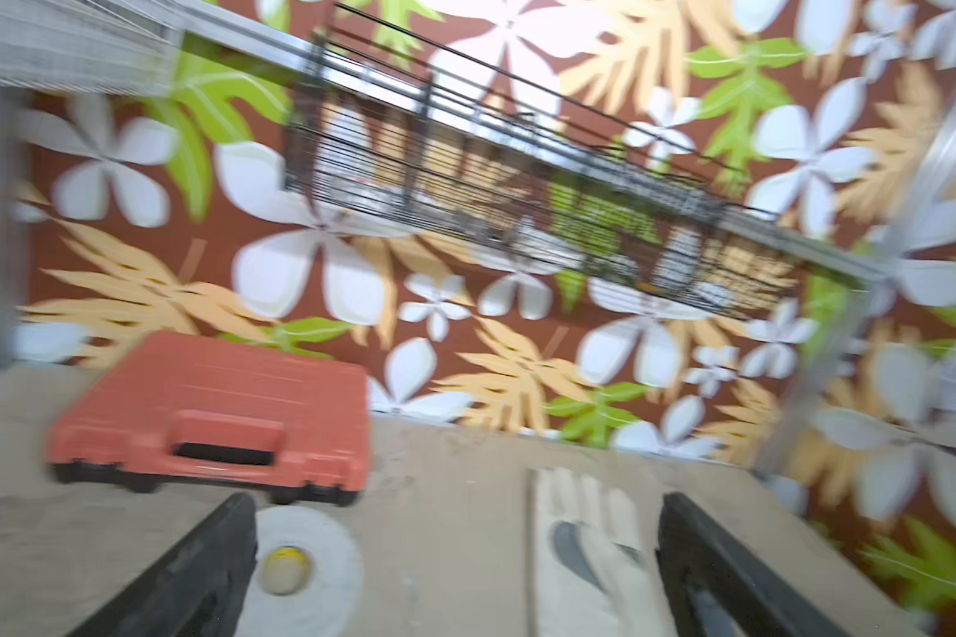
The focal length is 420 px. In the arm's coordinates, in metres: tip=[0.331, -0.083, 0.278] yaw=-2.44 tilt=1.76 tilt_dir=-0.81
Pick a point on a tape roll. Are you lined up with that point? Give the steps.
Tape roll: pixel (290, 626)
Spot straight below the gripper: below the image
Error right in the image ≈ -0.042 m
Error up in the image ≈ 0.152 m
Image right, in the arm's axes = (cos(yaw), sin(yaw)) = (cos(-2.44), sin(-2.44)) = (-0.764, -0.645)
Image up, in the arm's axes = (-sin(yaw), cos(yaw)) = (0.645, -0.764)
Move = error right × image right + error up × image up = -0.042 × (-0.764, -0.645) + 0.152 × (0.645, -0.764) = (0.130, -0.089) m
New position = tip + move = (0.331, -0.083) + (0.130, -0.089) = (0.461, -0.172) m
Length of the move = √(0.130² + (-0.089)²) = 0.158 m
Lined up (within 0.02 m)? 0.158 ≥ 0.02, so no
